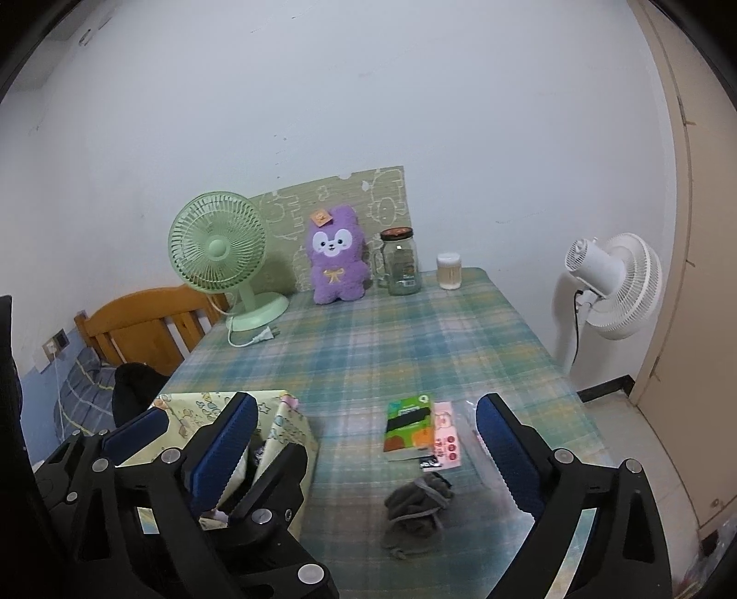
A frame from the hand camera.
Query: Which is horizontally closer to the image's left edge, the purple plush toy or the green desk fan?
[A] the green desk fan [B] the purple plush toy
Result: [A] the green desk fan
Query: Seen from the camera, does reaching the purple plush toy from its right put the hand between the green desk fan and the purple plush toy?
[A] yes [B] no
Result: [B] no
